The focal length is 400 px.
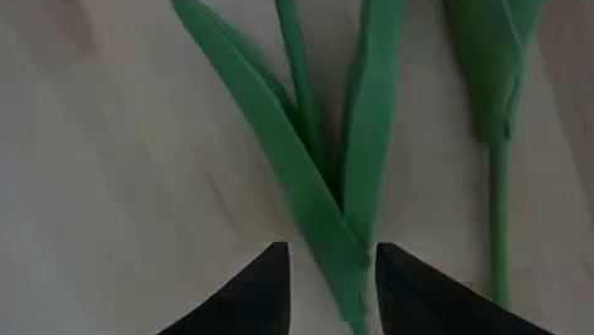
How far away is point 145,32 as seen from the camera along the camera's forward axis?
11.3 cm

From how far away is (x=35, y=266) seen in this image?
130 mm

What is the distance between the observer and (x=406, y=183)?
11.7 centimetres

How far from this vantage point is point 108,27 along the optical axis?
11.4cm

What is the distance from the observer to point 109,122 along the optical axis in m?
0.12

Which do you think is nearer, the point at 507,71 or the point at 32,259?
the point at 507,71

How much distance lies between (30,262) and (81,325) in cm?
2.7

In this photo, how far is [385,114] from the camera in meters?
0.11

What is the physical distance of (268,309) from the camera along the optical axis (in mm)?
70

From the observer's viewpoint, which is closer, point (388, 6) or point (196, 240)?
point (388, 6)

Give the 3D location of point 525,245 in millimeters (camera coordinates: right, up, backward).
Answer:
(68, -23, -119)

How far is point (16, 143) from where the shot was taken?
4.79 inches

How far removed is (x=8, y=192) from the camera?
12.5 centimetres

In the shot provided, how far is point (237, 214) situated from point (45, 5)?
7.9 cm

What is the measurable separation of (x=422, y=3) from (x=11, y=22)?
11.3 cm

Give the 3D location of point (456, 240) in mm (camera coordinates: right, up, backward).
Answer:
(48, -22, -120)

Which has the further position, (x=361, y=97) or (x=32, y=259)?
(x=32, y=259)

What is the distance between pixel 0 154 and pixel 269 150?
84mm

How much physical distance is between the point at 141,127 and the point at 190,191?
0.92 inches

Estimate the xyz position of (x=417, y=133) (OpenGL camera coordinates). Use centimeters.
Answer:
(3.4, 0.9, -11.5)

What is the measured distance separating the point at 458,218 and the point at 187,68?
89 mm
